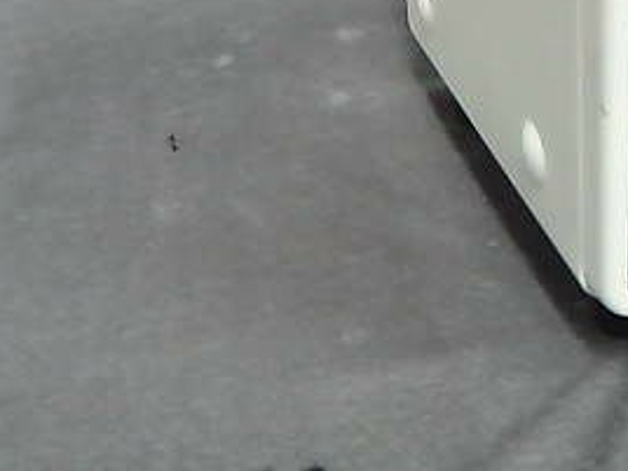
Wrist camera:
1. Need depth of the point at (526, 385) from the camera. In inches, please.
12.0 inches.
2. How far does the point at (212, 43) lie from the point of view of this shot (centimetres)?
55.1 centimetres.
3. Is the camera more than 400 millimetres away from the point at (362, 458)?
No.
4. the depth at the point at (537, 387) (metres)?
0.302 metres.
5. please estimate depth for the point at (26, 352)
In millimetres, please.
350 millimetres.
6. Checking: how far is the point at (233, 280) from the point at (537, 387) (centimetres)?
11.6 centimetres.
